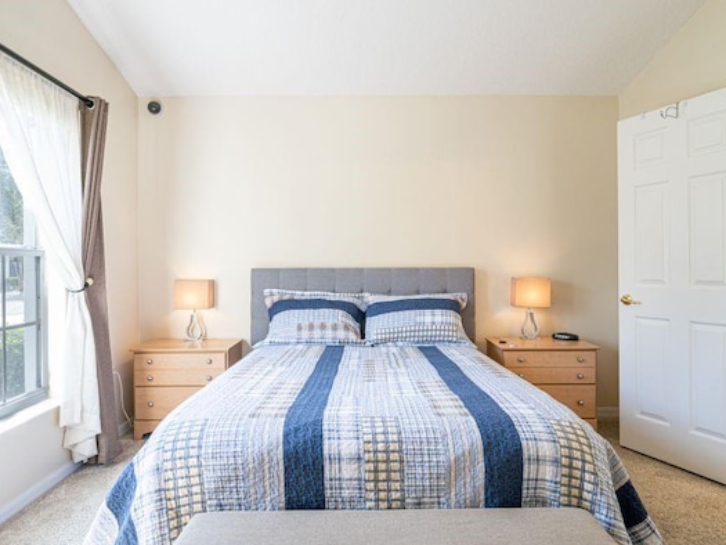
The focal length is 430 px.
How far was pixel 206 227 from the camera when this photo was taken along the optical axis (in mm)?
3322

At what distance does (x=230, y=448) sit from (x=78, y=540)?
3.99 ft

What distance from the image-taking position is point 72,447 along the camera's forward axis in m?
2.50

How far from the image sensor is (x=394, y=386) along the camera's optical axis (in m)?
1.75

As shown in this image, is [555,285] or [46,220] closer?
[46,220]

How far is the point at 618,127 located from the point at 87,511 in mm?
3667

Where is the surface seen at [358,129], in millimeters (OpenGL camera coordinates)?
(-25, 1103, -3275)

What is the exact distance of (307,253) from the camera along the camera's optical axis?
330 centimetres

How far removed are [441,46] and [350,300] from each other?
1.81 m

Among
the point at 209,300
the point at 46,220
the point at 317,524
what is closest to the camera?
the point at 317,524

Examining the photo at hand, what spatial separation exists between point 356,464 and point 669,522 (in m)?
1.64

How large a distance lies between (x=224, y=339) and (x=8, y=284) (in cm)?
133

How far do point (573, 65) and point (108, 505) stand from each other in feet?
11.4

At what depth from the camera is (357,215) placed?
10.8ft

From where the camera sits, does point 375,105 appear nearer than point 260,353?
No

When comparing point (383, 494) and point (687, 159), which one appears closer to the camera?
point (383, 494)

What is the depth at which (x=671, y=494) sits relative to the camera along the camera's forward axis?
2.11 meters

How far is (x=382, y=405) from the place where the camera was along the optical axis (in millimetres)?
1478

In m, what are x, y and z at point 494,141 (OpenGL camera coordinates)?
(1.02, 1.02, -3.24)

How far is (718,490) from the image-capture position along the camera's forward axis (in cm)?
214

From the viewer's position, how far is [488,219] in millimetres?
3248

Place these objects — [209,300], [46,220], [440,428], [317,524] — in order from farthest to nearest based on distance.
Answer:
[209,300]
[46,220]
[440,428]
[317,524]

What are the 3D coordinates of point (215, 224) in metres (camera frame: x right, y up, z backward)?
(-1.12, 0.37, -3.32)
